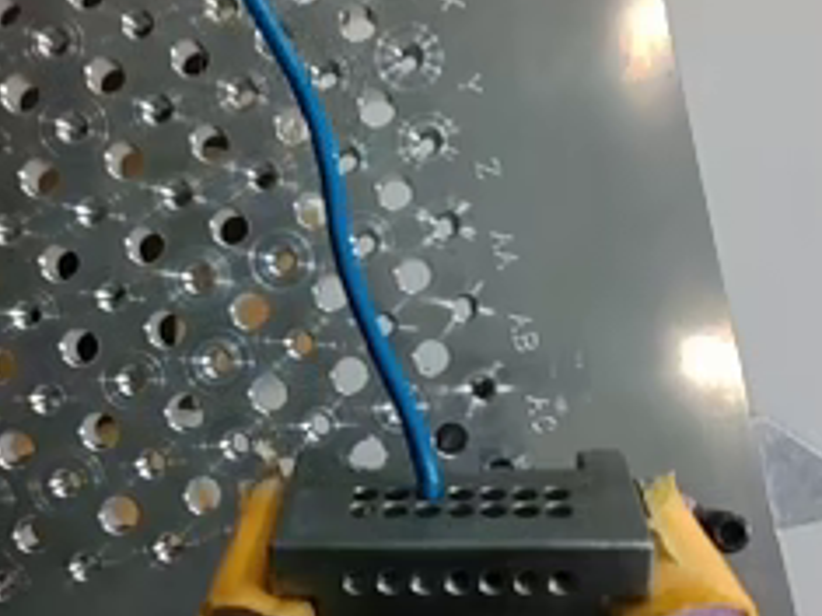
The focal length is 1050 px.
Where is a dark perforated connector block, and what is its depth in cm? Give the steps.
Location: (522, 551)
Edge pixels: (274, 539), (648, 539)
Span in the image = 648 − 274 = 374 px
Actual span ≈ 3.9 cm
Depth = focal length × actual span ÷ span in the image = 1050 × 3.9 ÷ 374 = 10.9 cm
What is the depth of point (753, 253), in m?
0.269
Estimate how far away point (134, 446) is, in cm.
24.7
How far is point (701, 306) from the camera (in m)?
0.252
